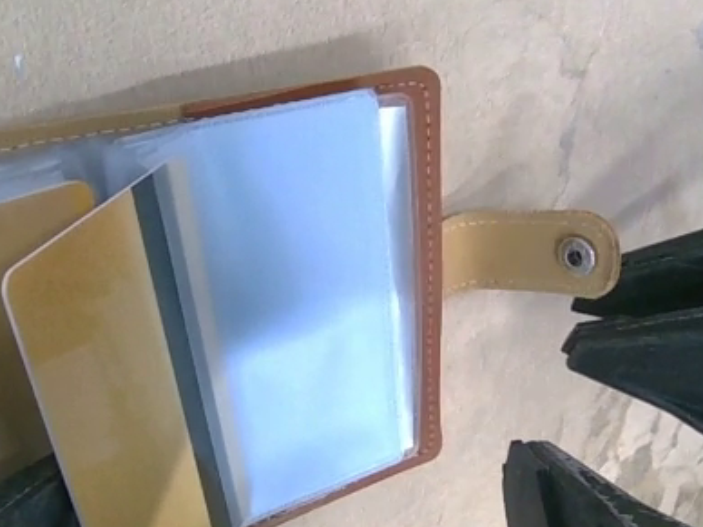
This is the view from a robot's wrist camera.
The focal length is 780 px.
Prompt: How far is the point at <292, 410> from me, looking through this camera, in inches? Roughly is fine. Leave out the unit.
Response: 7

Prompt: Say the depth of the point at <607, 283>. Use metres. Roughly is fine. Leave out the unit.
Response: 0.18

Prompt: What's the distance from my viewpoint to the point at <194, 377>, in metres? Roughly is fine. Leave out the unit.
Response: 0.15

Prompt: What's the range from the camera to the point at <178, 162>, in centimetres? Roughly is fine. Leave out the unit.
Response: 14

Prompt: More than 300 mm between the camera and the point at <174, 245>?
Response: No

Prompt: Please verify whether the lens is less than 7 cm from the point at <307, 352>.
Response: No

